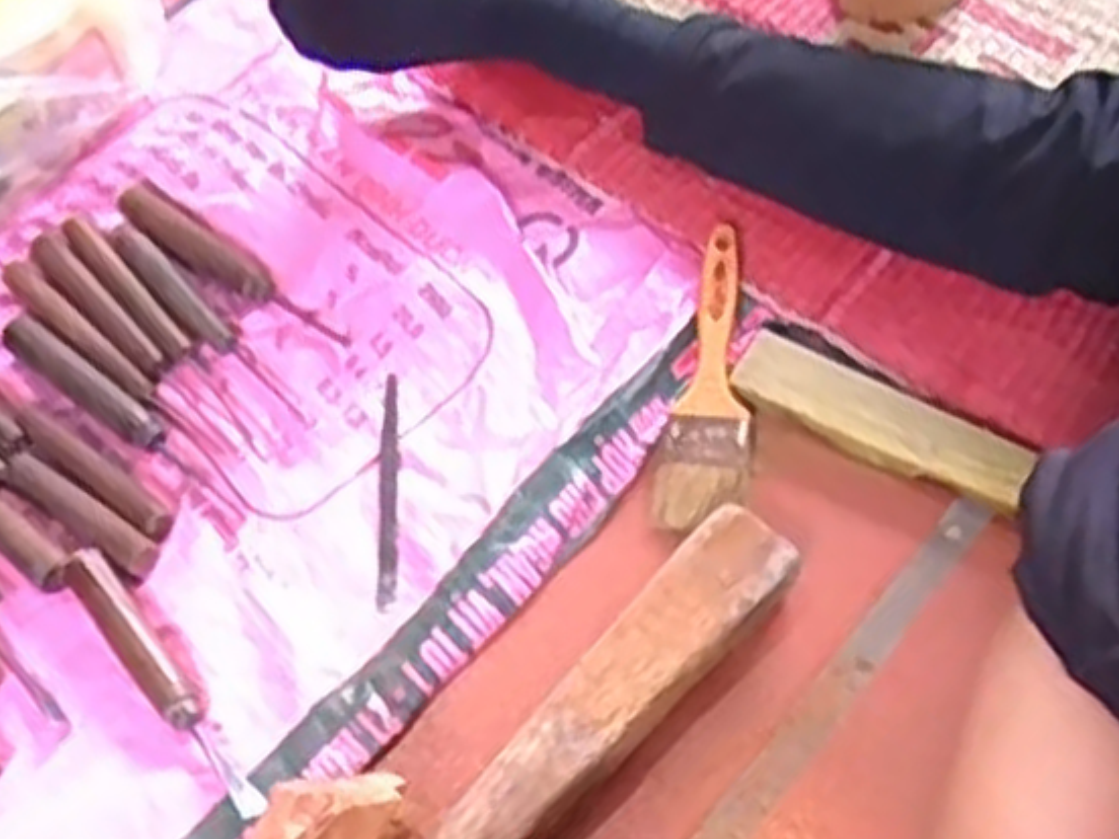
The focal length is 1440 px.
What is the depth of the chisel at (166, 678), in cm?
69.6
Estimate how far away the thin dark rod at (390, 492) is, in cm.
75.8
